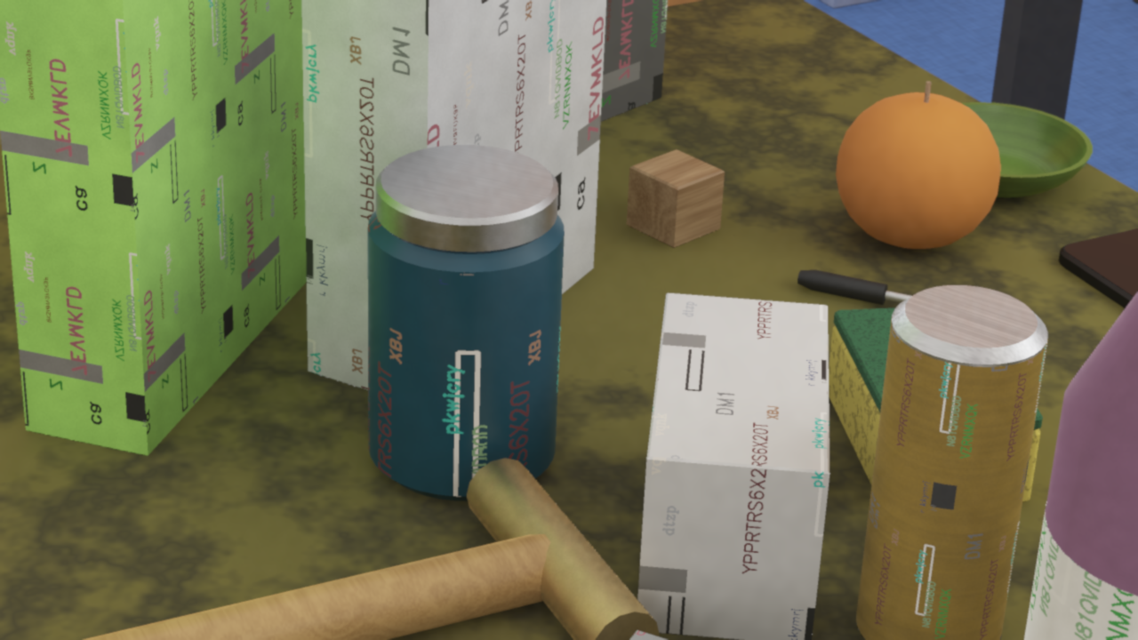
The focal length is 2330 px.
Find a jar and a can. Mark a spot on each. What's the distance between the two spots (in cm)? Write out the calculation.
Jar: at (463, 316), depth ≈ 88.1 cm
Can: at (949, 465), depth ≈ 79.4 cm
Gap across the image ≈ 17.7 cm
Depth gap = 88.1 - 79.4 = 8.7 cm
Distance = sqrt(gap across the image^2 + depth gap^2) = sqrt(17.7^2 + 8.7^2) = 19.7 cm
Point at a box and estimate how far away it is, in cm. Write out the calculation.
Location: (737, 469)
Edges: (646, 462), (829, 476)
Size in the image = sqrt((829 - 646)^2 + (476 - 462)^2) = 184 px
Real size ≈ 6.4 cm
Distance = focal length * real size / size in the image = 2330 * 6.4 / 184 = 81.0 cm
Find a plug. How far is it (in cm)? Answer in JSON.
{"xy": [848, 287], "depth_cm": 108.6}
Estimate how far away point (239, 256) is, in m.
1.002
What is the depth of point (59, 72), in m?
0.876
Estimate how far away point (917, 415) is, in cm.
79.2
